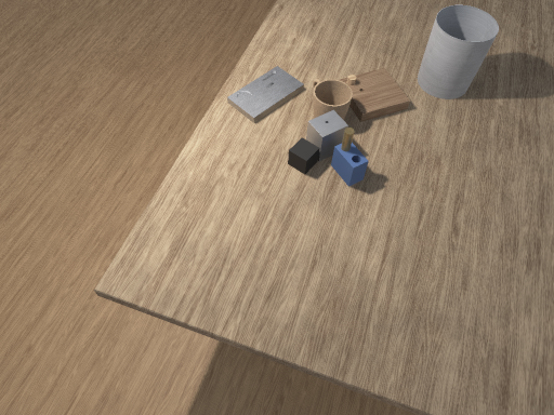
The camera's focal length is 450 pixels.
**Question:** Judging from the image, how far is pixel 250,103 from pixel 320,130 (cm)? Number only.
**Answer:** 21.8

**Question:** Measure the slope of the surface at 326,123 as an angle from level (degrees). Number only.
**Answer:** 0

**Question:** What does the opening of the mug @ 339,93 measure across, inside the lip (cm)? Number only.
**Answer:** 8.0

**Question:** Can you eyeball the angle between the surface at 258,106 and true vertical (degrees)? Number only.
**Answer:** 89

